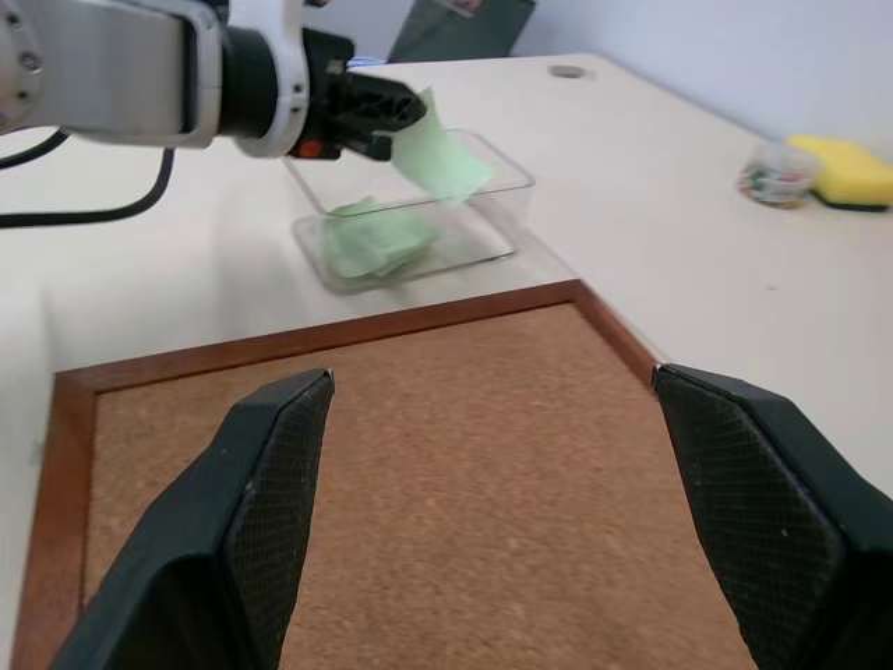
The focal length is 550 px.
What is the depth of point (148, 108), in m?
0.227
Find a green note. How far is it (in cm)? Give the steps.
Position in the image: (440, 152)
Opposite edges: (411, 126), (467, 197)
Apparent span = √((467 - 411)² + (197 - 126)²) = 90 px
True span ≈ 5.3 cm
Depth = focal length × true span / apparent span = 550 × 5.3 / 90 = 32.4 cm
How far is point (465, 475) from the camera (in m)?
0.235
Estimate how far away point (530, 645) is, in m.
0.185
